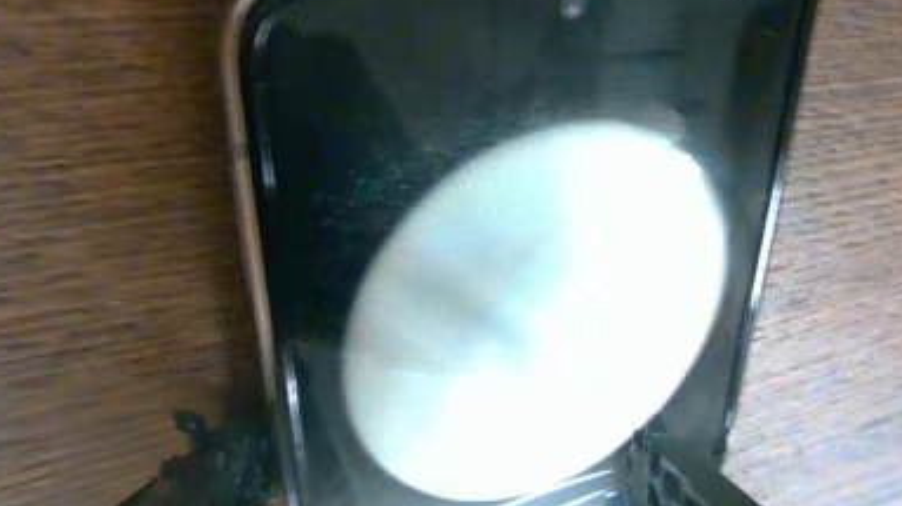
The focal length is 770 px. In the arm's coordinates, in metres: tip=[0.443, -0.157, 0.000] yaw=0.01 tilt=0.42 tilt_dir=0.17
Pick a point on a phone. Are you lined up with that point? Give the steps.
Phone: at (415, 57)
Spot straight below the gripper: (452, 469)
Gap right in the picture ≈ -0.005 m
Gap up in the picture ≈ 0.052 m
Picture right, in the arm's axes = (cos(yaw), sin(yaw)) = (cos(0.01), sin(0.01)) = (1.000, 0.010)
Picture up, in the arm's axes = (-sin(yaw), cos(yaw)) = (-0.010, 1.000)
Move = gap right × picture right + gap up × picture up = -0.005 × (1.000, 0.010) + 0.052 × (-0.010, 1.000) = (-0.006, 0.052) m
New position = tip + move = (0.443, -0.157) + (-0.006, 0.052) = (0.437, -0.105) m
Length of the move = √((-0.006)² + 0.052²) = 0.052 m
Lined up (within 0.02 m)? 0.052 ≥ 0.02, so no
